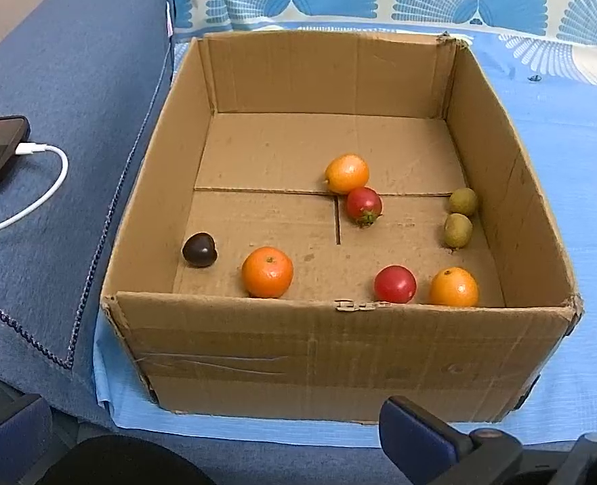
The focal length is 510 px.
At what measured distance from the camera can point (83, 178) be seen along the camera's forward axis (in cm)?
38.7

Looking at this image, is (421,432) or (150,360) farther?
(150,360)

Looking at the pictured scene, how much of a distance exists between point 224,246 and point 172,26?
0.453 m

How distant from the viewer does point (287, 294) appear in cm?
38.6

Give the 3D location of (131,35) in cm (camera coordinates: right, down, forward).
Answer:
(-19.0, -25.0, 54.0)

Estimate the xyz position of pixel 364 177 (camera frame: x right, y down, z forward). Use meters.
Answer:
(0.060, -0.059, 0.449)

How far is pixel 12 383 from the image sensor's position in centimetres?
26.0

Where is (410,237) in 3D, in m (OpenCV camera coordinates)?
(0.098, -0.005, 0.431)

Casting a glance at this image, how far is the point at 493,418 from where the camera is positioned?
34.2 centimetres

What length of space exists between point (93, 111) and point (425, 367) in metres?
0.354

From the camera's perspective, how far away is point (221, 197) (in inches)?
18.29

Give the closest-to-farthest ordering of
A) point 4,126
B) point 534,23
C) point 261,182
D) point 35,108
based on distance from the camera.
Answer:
point 4,126, point 35,108, point 261,182, point 534,23

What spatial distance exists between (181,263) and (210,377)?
0.417 feet

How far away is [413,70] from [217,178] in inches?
9.33

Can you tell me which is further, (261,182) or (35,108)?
(261,182)

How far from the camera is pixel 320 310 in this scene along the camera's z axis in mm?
261

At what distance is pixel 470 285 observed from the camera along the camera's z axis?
0.349m

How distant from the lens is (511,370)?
0.294m

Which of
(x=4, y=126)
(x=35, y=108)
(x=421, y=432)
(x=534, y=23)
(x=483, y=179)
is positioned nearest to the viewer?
(x=421, y=432)

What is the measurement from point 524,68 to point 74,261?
658 mm

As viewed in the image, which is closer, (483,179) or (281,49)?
(483,179)

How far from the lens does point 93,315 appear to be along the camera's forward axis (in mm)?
380

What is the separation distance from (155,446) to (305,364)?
126 millimetres
